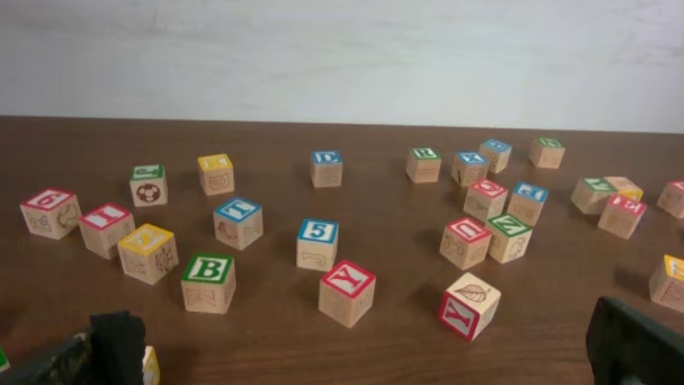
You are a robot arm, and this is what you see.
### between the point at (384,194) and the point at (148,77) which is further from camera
point at (148,77)

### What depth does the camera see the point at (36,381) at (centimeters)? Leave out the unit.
6.9

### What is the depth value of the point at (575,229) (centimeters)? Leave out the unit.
43.5

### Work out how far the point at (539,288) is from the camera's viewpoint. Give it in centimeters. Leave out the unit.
35.7

